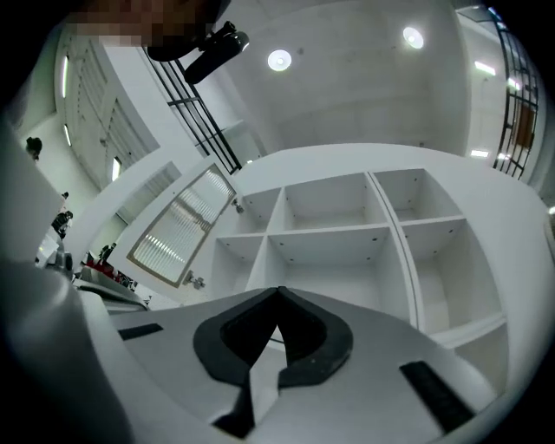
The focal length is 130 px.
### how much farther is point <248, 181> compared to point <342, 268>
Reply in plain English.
The front-to-back separation from point <342, 268> back to point <248, 181> is 1.167 metres.

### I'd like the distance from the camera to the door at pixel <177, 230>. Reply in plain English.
The camera sees the door at pixel <177, 230> at a depth of 0.422 metres.

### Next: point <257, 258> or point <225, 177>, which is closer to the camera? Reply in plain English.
Looking at point <257, 258> and point <225, 177>, what sits nearer the lens is point <257, 258>.

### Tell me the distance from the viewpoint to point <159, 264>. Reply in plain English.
The picture puts point <159, 264> at a depth of 0.344 metres.

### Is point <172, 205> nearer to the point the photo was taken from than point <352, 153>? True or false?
True

